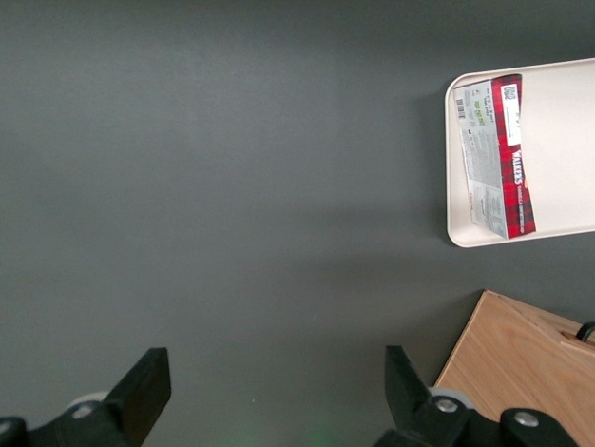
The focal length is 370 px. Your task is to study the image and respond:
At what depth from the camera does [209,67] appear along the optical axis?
0.526 metres

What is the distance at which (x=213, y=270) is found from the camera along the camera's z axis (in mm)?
600

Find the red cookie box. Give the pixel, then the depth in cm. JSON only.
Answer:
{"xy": [497, 157], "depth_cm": 47.5}

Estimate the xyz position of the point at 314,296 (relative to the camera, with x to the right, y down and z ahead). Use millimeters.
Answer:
(28, 122, 615)

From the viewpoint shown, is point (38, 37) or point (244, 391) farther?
point (244, 391)

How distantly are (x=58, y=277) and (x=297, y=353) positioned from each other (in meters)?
0.414

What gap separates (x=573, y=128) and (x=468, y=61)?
7.83 inches

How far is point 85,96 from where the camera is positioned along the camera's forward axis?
53.1 centimetres

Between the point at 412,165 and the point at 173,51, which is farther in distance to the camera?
the point at 412,165

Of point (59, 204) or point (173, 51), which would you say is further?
point (59, 204)

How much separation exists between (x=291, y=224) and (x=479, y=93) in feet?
1.055

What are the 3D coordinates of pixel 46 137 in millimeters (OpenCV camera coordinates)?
(-369, -126, 543)

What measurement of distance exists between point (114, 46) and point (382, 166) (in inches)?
16.55

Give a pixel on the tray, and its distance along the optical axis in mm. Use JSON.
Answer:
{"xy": [565, 140], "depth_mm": 564}

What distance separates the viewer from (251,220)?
0.581m

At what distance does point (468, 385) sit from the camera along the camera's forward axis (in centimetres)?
58.1

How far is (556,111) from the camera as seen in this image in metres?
0.553

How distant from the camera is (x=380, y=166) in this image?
0.568m

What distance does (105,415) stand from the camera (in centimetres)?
10.4
